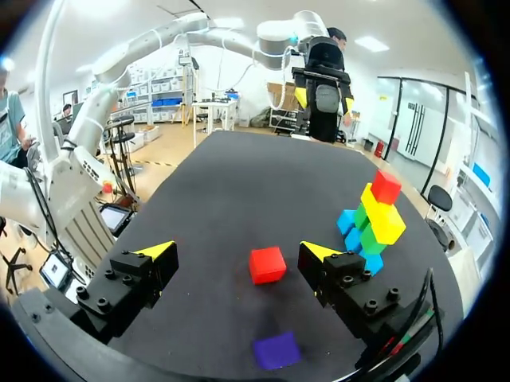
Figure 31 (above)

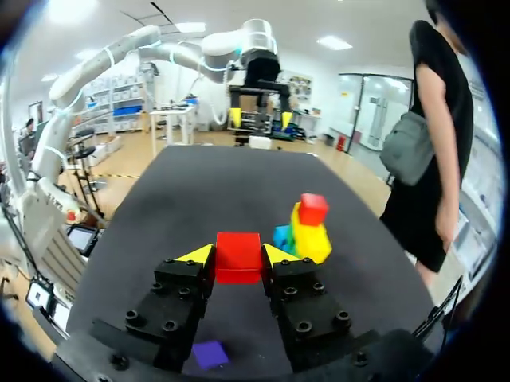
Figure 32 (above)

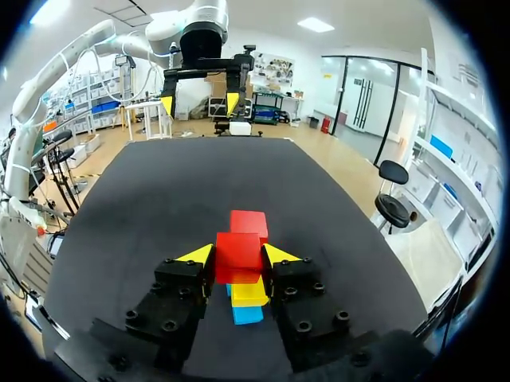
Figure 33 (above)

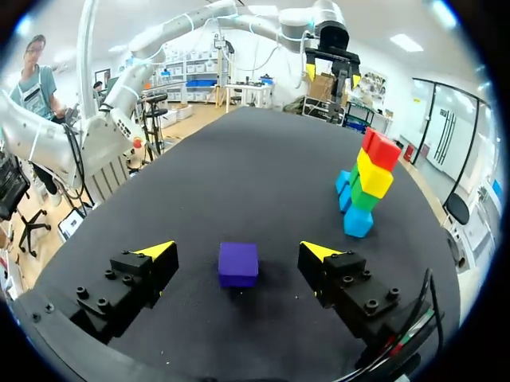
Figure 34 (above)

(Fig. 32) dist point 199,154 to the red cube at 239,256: 22 inches.
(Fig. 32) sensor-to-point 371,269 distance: 9 inches.
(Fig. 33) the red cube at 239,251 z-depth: 4 inches.
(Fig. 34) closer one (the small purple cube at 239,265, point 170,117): The small purple cube at 239,265.
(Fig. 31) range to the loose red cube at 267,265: 6 inches.
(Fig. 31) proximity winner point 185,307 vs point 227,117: Point 185,307.
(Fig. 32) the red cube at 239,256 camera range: 4 inches.
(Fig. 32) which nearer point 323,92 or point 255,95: Point 255,95.
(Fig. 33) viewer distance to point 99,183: 13 inches.
